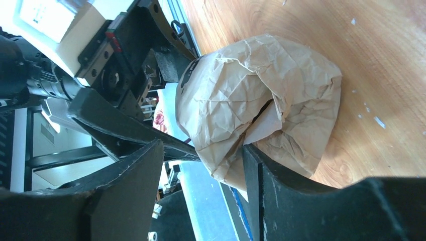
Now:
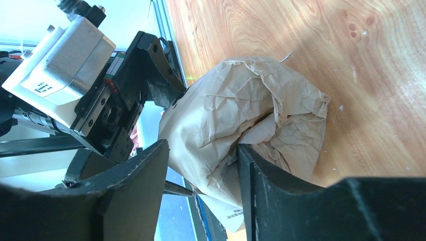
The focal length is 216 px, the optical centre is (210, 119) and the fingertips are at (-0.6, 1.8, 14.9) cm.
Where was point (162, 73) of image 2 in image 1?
[165, 35]
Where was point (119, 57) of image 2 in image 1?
[121, 15]
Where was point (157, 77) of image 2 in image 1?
[162, 40]
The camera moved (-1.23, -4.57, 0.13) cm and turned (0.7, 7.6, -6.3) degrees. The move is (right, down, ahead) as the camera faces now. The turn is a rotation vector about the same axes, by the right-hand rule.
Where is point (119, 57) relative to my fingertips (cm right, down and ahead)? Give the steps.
Same point in image 1: (121, 15)
Lens distortion: small
With the camera's turn undone = (121, 15) rotated by (-0.7, -7.6, 6.3) degrees = (99, 1)
Parallax in y = 1 − 57 = -56 px
Pixels from centre = 1 − 119 = -118 px
Depth = (focal length × move down − pixels from centre × move ahead) / parallax = (216 × (-4.57) − (-118) × 0.13) / (-56) = (-987.12 − (-15.34)) / (-56) = -971.78 / (-56) = 17.4 cm
Right of the camera = (x − centre x) × depth / focal length = (119 − 210) × 17.4 / 216 = -7.3 cm
Down from the camera = (y − centre y) × depth / focal length = (57 − 119) × 17.4 / 216 = -5.0 cm
From the fingertips = (right, down, depth) − fingertips = (-7.3, -5.0, 17.4) − (-0.6, 1.8, 14.9) = (-6.7, -6.8, 2.5) cm
Between the fingers? no
